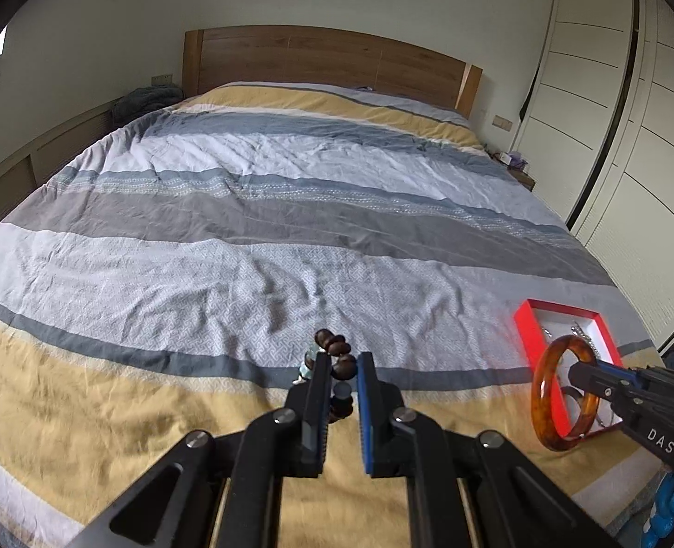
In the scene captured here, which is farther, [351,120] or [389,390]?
[351,120]

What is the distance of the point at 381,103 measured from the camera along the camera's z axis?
49.68 inches

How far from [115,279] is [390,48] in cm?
177.7

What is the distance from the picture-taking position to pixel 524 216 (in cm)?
70.2

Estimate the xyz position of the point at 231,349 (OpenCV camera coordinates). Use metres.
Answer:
(-0.102, 0.072, 0.255)

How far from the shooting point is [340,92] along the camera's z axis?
1232 mm

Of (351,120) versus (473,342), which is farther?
(351,120)

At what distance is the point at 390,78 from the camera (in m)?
1.404

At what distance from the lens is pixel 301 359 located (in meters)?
0.260

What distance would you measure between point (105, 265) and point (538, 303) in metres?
0.615

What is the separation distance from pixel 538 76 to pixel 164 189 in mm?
2345

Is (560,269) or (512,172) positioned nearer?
(560,269)

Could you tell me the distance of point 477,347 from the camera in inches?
12.08

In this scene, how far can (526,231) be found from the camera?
1.972 ft

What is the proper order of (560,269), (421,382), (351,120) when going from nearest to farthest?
(421,382)
(560,269)
(351,120)

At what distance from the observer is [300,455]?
2.64 inches

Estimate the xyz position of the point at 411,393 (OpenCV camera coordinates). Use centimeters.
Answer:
(7.2, 11.4, 25.1)

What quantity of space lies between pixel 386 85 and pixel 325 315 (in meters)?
1.665

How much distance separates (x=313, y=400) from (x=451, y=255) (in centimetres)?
40.9

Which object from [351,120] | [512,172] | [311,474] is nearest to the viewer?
[311,474]

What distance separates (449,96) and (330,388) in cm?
194.4

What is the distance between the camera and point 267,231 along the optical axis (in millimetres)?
406

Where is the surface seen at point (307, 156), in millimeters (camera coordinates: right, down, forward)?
(-78, -301, 687)
